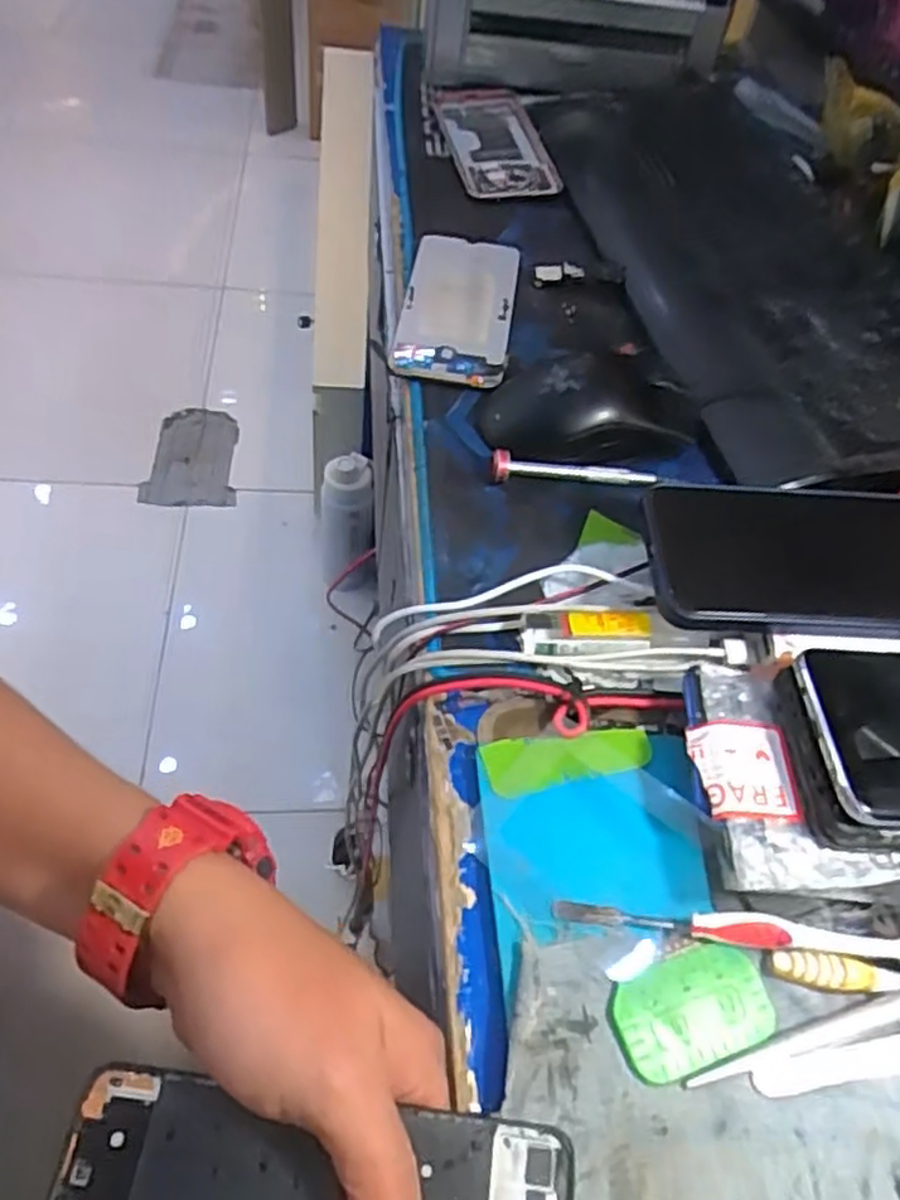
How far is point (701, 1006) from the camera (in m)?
0.281
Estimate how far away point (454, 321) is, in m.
0.508
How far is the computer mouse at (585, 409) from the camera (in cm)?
44.3
